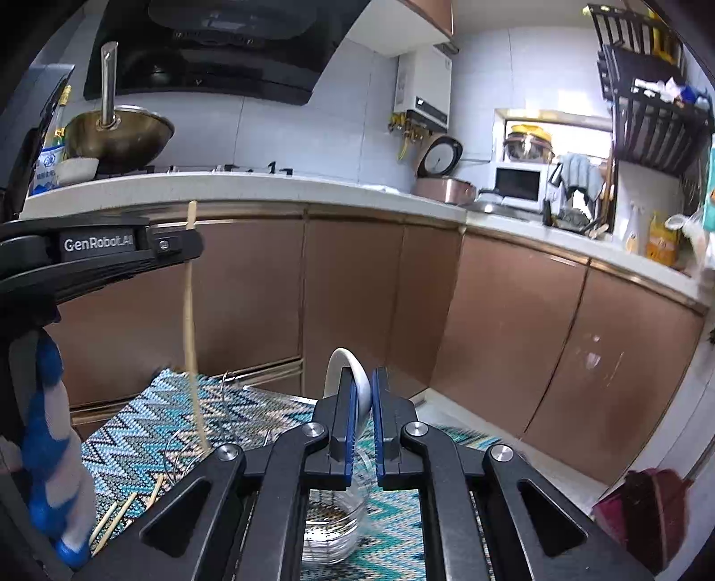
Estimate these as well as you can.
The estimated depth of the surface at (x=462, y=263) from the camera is 91.0 cm.
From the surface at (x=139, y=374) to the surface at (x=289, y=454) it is 49.6 cm.
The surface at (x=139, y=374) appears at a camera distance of 36.5 cm.
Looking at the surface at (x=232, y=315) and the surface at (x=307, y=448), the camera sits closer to the surface at (x=307, y=448).
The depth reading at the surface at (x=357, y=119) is 108.1 cm.
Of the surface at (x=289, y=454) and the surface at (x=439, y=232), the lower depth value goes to the surface at (x=289, y=454).
